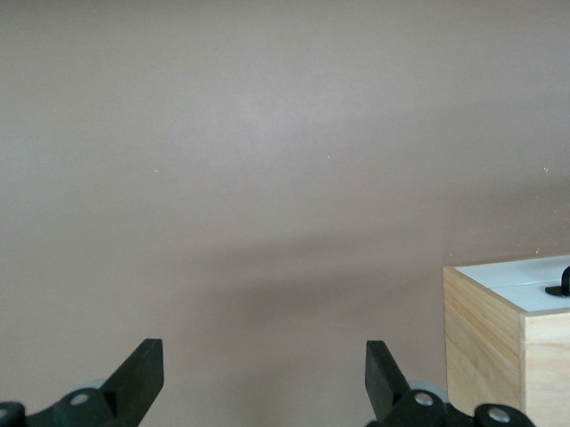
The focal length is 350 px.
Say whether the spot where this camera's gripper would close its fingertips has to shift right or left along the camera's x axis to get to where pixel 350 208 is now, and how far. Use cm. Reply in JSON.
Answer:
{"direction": "right", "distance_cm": 11.5}

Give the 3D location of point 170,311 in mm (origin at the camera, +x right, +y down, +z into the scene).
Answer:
(-203, 164, 597)

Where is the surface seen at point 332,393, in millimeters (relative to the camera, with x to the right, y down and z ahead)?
(82, 321, 624)

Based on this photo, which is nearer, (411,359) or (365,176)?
(365,176)

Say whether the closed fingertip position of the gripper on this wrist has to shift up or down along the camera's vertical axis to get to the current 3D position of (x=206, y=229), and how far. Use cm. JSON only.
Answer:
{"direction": "up", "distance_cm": 4.3}

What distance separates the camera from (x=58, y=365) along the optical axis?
60.8 cm

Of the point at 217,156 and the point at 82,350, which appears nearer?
the point at 217,156

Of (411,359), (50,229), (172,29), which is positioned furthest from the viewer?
(411,359)

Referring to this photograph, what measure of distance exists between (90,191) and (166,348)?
29.9 centimetres

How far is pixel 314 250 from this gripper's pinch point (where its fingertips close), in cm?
42.8

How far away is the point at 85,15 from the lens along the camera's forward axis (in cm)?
52.7

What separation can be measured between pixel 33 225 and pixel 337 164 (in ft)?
1.699

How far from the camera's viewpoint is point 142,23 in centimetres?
53.0

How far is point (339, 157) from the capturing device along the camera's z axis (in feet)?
1.850

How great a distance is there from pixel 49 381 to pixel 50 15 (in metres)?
0.612

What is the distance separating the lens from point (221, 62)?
0.539 m

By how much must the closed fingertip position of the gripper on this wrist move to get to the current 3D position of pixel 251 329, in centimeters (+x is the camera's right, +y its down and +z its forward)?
(-5.3, 13.5, 44.1)

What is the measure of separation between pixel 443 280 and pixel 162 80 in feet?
1.892

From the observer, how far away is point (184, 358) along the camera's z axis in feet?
1.997

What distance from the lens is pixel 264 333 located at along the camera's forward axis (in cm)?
60.7

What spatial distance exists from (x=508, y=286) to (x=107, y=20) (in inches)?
28.33

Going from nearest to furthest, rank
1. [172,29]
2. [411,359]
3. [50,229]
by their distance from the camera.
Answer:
[172,29] < [50,229] < [411,359]

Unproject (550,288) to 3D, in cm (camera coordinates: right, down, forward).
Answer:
(34.9, 9.5, 45.4)

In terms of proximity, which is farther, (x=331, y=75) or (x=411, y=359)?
(x=411, y=359)

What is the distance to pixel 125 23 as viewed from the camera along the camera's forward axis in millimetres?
529

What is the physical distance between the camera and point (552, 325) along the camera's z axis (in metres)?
0.392

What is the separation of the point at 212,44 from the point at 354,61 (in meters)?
0.225
